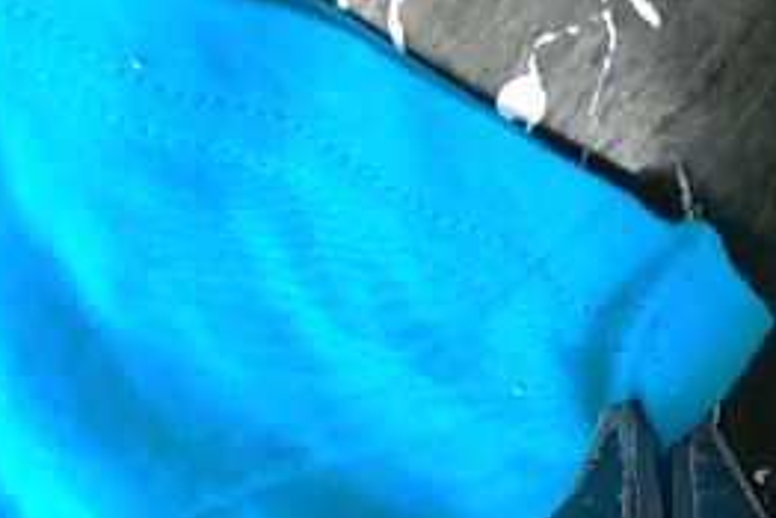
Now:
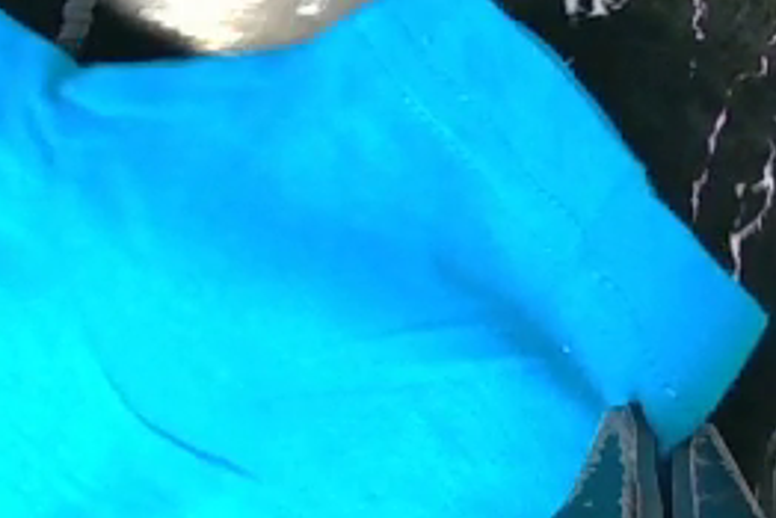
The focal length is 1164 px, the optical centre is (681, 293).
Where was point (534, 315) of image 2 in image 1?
out of view
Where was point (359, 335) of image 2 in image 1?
out of view
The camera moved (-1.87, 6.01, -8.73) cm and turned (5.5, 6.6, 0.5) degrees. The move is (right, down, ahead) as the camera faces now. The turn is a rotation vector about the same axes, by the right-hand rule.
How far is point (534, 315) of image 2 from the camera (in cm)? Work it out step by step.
In image 1: out of view, so can't triangulate
Estimated depth ≈ 23.0 cm
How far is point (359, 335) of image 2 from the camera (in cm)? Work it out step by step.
In image 1: out of view, so can't triangulate
Estimated depth ≈ 23.4 cm
